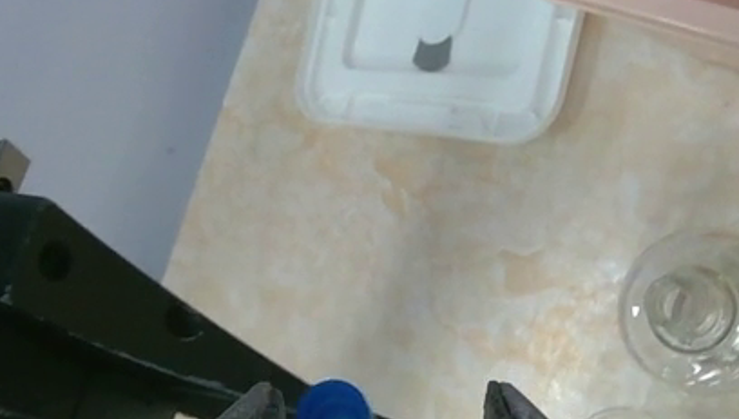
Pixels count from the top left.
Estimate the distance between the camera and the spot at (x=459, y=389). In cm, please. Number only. 47.9
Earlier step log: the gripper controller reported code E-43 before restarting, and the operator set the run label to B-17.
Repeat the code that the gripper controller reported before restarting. The gripper controller reported code E-43.
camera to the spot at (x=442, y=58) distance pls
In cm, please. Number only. 52.6
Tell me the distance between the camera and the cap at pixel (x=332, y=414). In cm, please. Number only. 13.3
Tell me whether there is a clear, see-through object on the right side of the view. Yes, there is.
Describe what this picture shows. A tan marbled surface seen from above holds a white tray-like item and a clear round object, with part of a pink object at the top right and dark gripper parts and something round and blue at the bottom.
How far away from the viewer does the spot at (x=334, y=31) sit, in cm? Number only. 59.2
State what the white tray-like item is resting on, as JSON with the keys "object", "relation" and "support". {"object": "white tray-like item", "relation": "on", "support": "tan marbled surface"}
